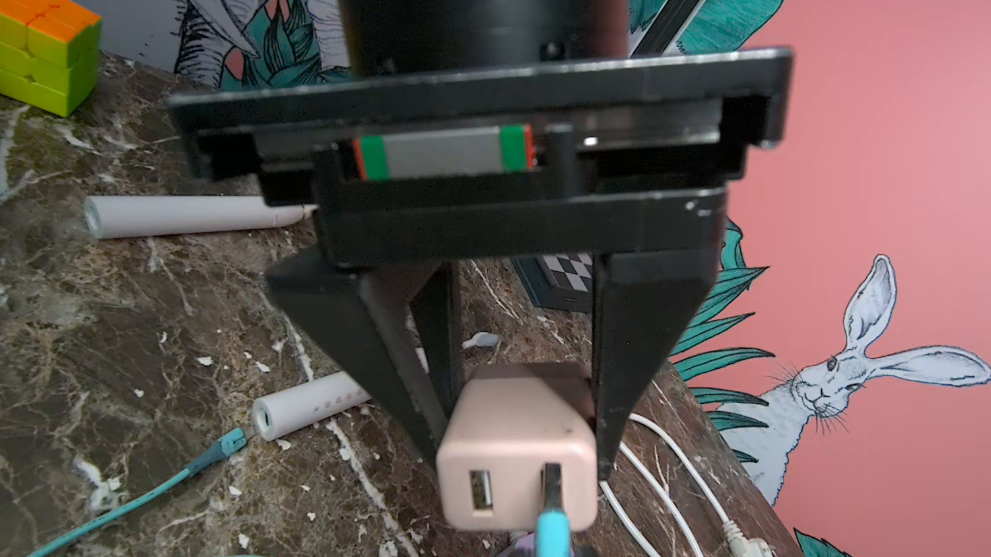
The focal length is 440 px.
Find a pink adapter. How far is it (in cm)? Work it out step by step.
Pixel: (511, 489)
Endpoints: (437, 452), (595, 445)
Size in pixels = sqrt((595 - 437)^2 + (452 - 445)^2) = 158 px
True size ≈ 3.9 cm
Distance from the camera = focal length * true size / size in pixels = 440 * 3.9 / 158 = 10.9 cm
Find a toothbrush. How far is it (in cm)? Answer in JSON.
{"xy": [309, 410], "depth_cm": 27.3}
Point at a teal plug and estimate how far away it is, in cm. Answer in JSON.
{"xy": [550, 540], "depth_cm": 8.9}
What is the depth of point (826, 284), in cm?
58.4
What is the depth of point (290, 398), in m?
0.268
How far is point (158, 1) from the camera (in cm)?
42.4
